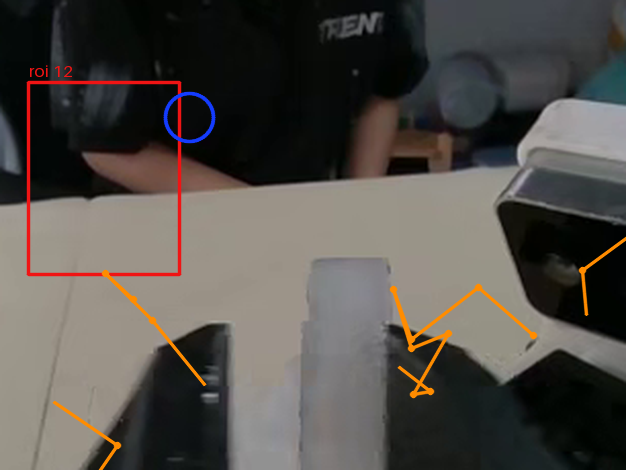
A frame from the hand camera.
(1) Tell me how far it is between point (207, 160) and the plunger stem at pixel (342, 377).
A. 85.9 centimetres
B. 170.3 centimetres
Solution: A
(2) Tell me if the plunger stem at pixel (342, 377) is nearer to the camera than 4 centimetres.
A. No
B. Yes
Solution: A
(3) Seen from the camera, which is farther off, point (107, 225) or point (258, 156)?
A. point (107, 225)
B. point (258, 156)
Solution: B
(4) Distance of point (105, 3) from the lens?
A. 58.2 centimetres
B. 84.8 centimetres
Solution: B
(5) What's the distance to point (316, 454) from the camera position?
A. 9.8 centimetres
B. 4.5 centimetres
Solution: A
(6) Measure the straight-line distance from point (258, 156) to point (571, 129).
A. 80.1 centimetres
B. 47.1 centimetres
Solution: A
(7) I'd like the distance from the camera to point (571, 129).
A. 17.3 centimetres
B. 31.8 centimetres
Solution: A
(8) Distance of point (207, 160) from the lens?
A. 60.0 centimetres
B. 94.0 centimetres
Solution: B
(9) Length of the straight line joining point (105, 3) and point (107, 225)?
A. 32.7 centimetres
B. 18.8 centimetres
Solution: A
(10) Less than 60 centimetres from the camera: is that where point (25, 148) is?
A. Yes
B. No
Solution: B
